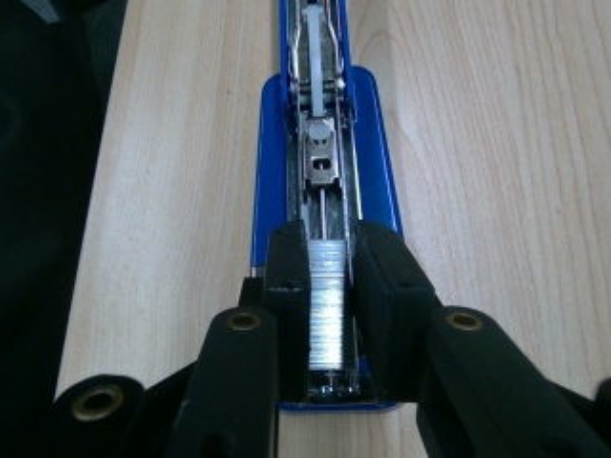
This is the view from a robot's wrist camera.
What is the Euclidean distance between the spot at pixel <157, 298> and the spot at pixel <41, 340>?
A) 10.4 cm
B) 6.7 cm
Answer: B
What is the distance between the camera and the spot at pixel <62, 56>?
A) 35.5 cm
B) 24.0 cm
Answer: B
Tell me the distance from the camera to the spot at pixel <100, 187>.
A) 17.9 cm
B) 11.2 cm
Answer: A
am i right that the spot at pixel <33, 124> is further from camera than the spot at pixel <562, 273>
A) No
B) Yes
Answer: B
